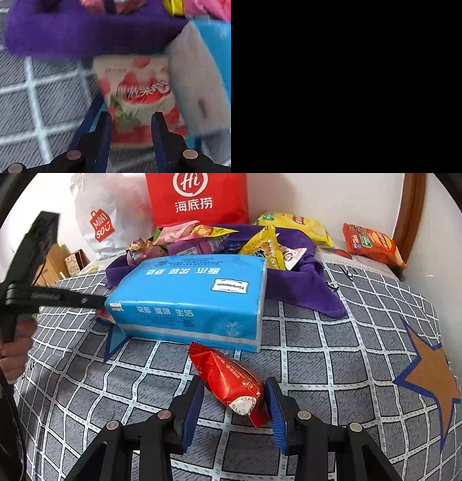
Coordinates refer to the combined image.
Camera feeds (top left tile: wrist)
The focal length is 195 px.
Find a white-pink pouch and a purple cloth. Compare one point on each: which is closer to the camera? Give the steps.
White-pink pouch: pixel (134, 99), depth ≈ 15.1 cm
Purple cloth: pixel (58, 20), depth ≈ 12.8 cm
Compare the depths: 12.8 < 15.1
Closer to the camera: purple cloth
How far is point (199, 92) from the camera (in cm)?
14.2
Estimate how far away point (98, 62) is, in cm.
15.6
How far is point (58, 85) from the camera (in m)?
0.143
